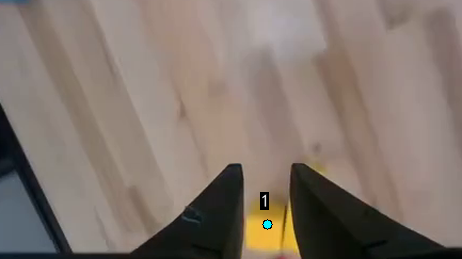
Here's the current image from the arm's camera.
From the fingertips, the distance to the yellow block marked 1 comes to 183 mm.
